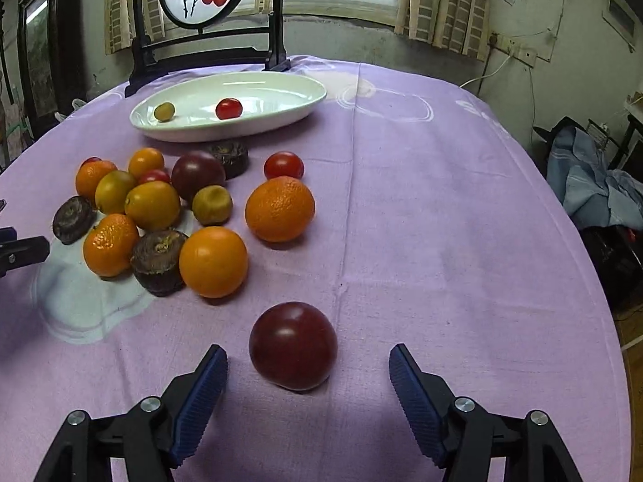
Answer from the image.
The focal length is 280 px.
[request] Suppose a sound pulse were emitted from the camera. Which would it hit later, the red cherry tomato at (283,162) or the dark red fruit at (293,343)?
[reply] the red cherry tomato
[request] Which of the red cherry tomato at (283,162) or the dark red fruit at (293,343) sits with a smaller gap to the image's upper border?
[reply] the red cherry tomato
